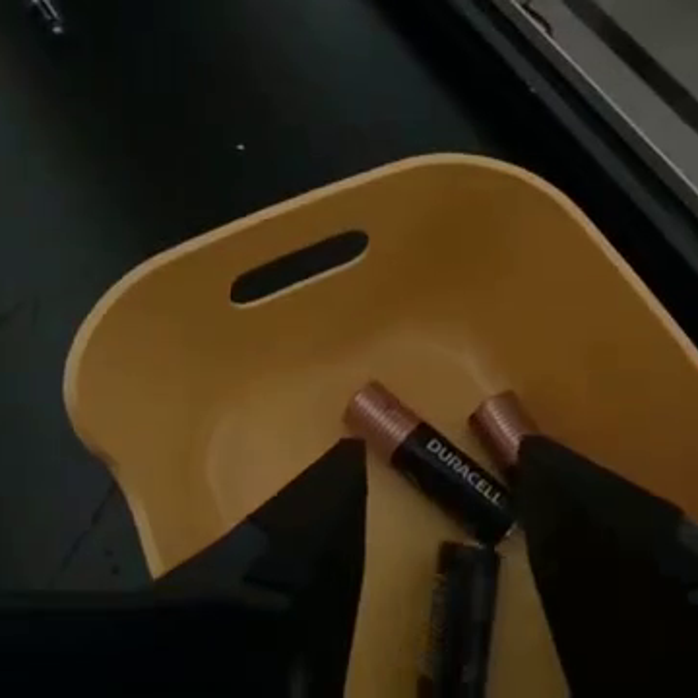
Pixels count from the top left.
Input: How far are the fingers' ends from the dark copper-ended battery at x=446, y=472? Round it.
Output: 0.04m
